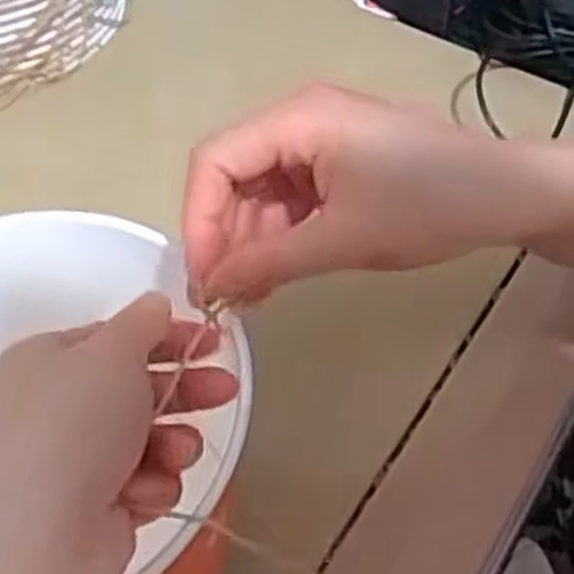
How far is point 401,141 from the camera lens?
30.1 centimetres

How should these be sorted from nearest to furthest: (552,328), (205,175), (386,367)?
(205,175) → (552,328) → (386,367)

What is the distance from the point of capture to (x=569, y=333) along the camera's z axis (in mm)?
480

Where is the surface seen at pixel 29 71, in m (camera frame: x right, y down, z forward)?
(-0.170, -0.143, 0.607)

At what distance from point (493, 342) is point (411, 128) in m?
0.21

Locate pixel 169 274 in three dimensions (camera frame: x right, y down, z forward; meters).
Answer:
(-0.046, -0.005, 0.368)

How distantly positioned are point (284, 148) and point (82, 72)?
36.9 centimetres

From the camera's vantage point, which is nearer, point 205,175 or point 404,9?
point 205,175

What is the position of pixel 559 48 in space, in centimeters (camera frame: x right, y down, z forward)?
(18.2, -15.8, 58.6)

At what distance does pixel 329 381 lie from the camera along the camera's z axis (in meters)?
0.54

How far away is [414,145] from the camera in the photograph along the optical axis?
30.1 centimetres

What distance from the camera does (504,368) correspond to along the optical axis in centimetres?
48.9

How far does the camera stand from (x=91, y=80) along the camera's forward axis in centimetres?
63.2

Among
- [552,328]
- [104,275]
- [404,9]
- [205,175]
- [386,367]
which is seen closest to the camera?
[205,175]

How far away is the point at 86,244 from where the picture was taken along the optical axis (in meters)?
0.38

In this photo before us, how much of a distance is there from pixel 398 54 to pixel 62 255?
35.0 centimetres

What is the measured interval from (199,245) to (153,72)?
0.37 m

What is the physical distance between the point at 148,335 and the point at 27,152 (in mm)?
346

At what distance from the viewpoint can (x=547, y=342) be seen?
483 mm

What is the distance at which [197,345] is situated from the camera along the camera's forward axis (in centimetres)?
35.3

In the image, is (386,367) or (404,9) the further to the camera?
(404,9)

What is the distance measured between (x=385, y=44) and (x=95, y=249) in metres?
0.34
